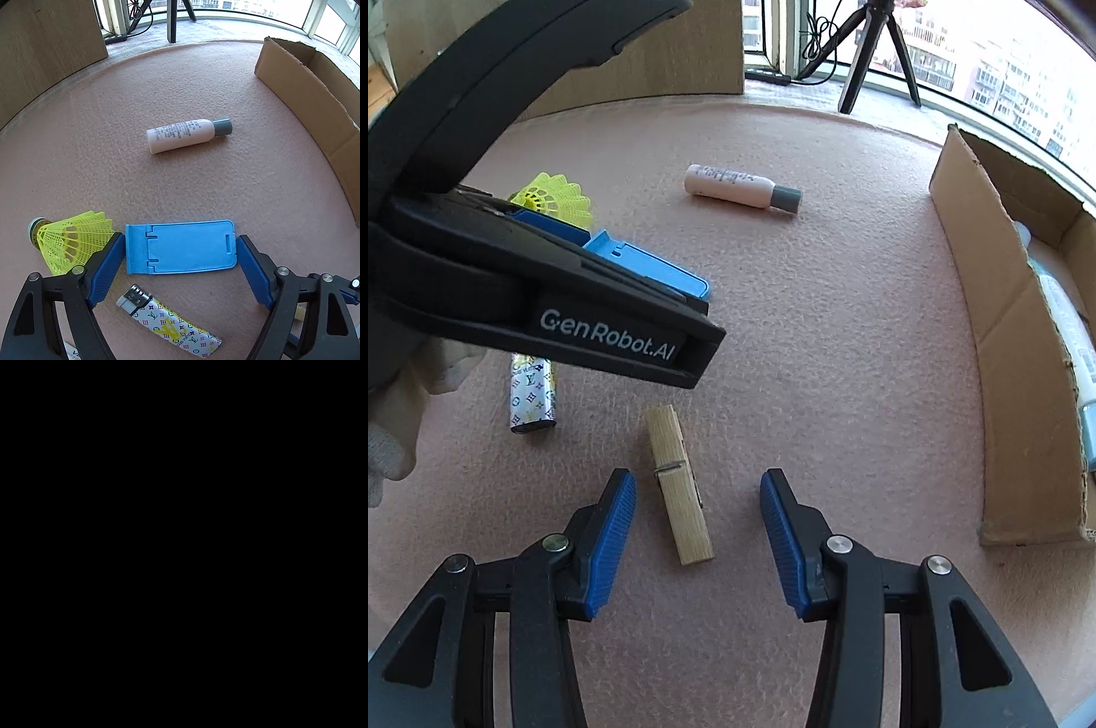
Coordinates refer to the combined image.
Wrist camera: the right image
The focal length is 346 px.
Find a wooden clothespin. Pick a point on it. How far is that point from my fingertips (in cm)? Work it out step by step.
Where the fingertips would meet: at (699, 484), depth ≈ 12.9 cm
Wooden clothespin: at (678, 481), depth ≈ 11.9 cm
Forward = object depth − fingertip depth = 11.9 − 12.9 = -1.0 cm
Right of the fingertips ≈ -0.7 cm
Down from the fingertips ≈ -0.4 cm
Straight-line distance = √(forward² + right² + down²) = √((-1.0)² + (-0.7)² + (-0.4)²) = 1.3 cm
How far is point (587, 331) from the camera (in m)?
0.065
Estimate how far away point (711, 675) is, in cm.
9.8
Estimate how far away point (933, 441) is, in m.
0.125
